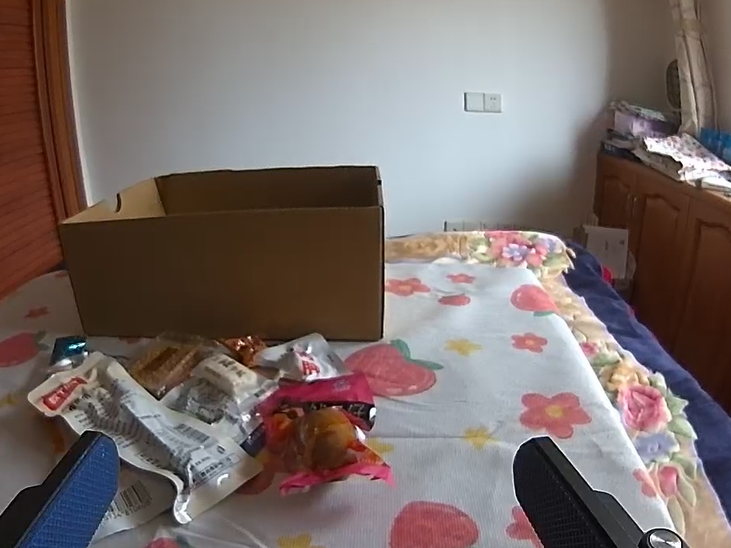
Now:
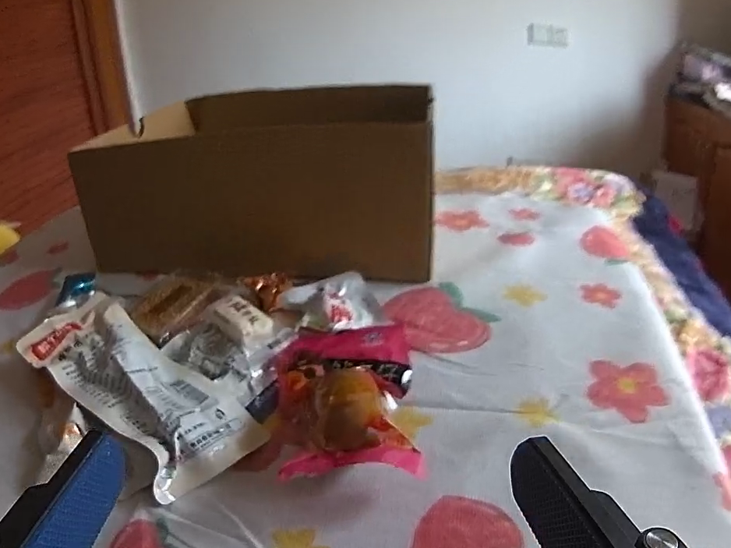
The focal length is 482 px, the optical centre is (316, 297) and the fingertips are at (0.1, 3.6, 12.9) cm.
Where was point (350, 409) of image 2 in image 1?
[332, 437]
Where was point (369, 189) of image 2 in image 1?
[329, 263]
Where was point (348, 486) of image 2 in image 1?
[332, 501]
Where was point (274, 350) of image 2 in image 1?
[260, 398]
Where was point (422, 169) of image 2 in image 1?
[374, 246]
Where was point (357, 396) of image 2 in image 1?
[336, 427]
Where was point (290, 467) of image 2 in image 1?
[288, 483]
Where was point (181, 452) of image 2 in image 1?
[193, 480]
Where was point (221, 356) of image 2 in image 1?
[215, 404]
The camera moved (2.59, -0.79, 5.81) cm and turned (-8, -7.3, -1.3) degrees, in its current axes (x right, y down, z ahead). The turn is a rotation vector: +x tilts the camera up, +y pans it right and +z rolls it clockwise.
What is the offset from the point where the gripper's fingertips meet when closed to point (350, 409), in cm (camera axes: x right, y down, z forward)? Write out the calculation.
In image 1: (332, 437)
Lens distortion: small
Corrected for the turn = (332, 437) rotated by (8, 7.3, 1.3) degrees = (390, 369)
Shift in x = 390 − 350 = 40 px
Pixels from centre = 390 − 316 = 74 px
Depth = (focal length × move right − pixels from centre × move ahead) / shift = (482 × 2.59 − 74 × 5.81) / 40 = (1248.38 − 429.94) / 40 = 818.44 / 40 = 20.5 cm
Right of the camera = (x − centre x) × depth / focal length = (350 − 316) × 20.5 / 482 = 1.4 cm
Down from the camera = (y − centre y) × depth / focal length = (409 − 297) × 20.5 / 482 = 4.8 cm
Offset = (right, down, depth) − fingertips = (1.4, 4.8, 20.5) − (0.1, 3.6, 12.9) = (1.3, 1.2, 7.6) cm
Is that point where the fingertips would close? no
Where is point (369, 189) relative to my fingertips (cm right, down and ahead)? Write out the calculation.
In image 1: (329, 263)
Lens distortion: small
Corrected for the turn = (329, 263) rotated by (8, 7.3, 1.3) degrees = (394, 194)
Shift in x = 394 − 369 = 25 px
Pixels from centre = 394 − 316 = 78 px
Depth = (focal length × move right − pixels from centre × move ahead) / shift = (482 × 2.59 − 78 × 5.81) / 25 = (1248.38 − 453.18) / 25 = 795.2 / 25 = 31.8 cm
Right of the camera ≈ 3.6 cm
Down from the camera ≈ -7.4 cm
Offset = (right, down, depth) − fingertips = (3.6, -7.4, 31.8) − (0.1, 3.6, 12.9) = (3.5, -11.0, 18.9) cm
Is that point where the fingertips would close? no
